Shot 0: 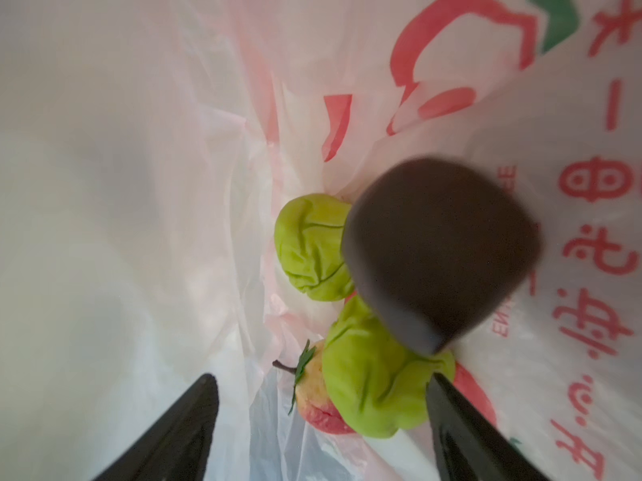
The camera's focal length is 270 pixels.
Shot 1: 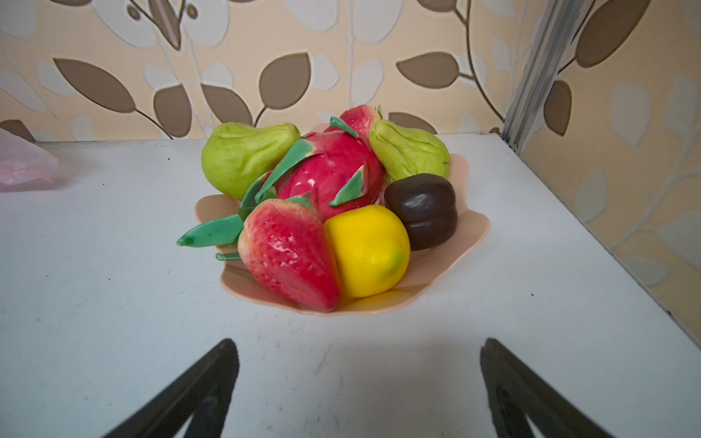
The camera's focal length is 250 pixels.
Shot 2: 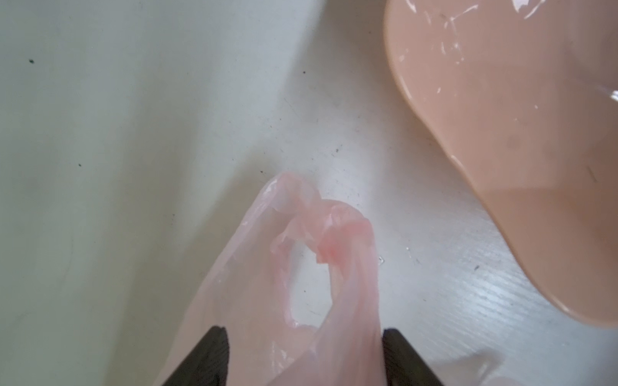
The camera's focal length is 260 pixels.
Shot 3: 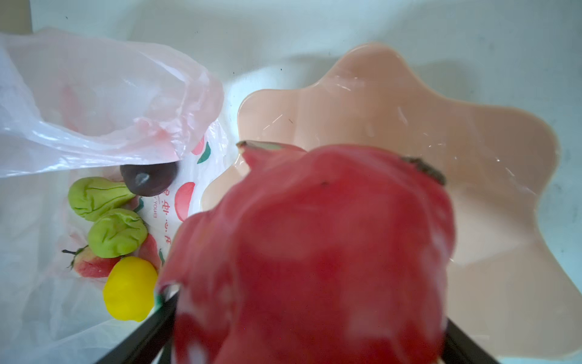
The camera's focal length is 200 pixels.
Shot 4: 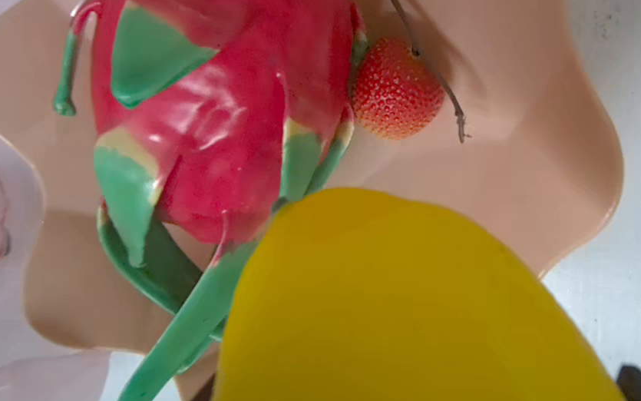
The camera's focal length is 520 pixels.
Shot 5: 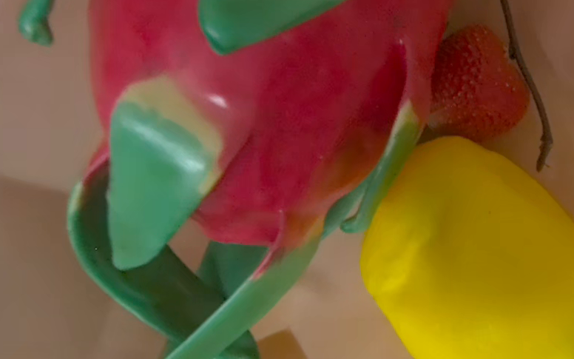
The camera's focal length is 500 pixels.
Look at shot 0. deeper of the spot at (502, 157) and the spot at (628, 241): the spot at (502, 157)
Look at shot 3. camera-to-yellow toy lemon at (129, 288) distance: 29.5 centimetres
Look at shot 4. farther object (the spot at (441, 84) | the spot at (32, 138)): the spot at (32, 138)
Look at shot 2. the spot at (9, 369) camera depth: 26.2 centimetres
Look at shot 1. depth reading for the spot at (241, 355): 18.4 centimetres
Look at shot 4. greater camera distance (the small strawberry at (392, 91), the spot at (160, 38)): the small strawberry at (392, 91)
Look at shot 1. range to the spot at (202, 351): 18.7 centimetres
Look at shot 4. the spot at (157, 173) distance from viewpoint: 17.9 centimetres
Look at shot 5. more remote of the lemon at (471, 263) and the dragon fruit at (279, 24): the lemon
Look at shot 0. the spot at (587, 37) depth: 7.3 centimetres
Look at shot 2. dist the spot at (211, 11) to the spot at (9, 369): 39.3 centimetres
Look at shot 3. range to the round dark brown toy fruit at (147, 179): 26.3 centimetres
